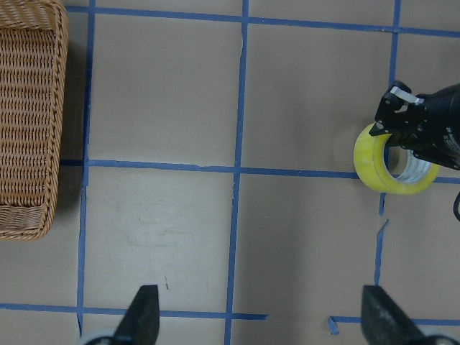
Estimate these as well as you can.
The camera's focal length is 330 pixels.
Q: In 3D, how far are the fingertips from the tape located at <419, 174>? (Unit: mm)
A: That's about 417 mm.
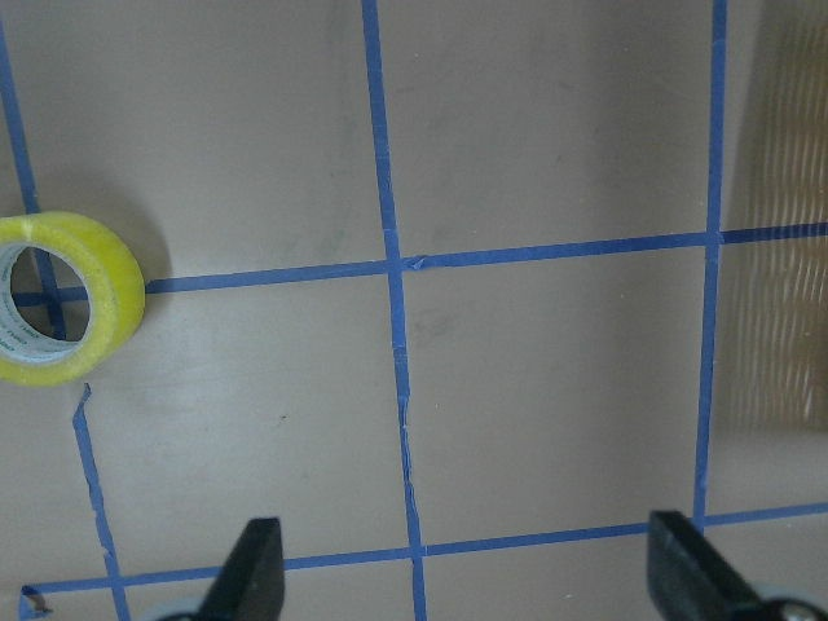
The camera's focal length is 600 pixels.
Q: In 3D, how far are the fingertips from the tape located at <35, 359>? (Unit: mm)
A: That's about 359 mm.
